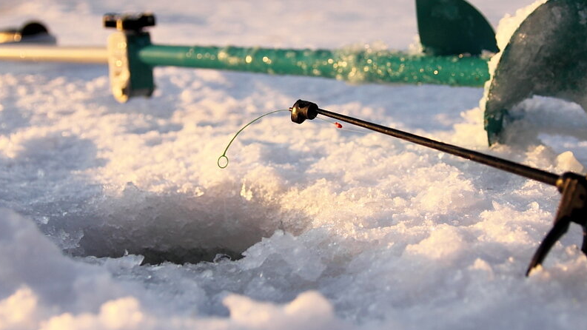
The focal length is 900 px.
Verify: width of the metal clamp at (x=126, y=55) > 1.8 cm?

yes

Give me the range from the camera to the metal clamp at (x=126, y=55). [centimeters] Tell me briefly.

Looks like 88.7 cm.

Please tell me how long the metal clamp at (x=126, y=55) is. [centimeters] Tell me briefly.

Probably 8.3 cm.

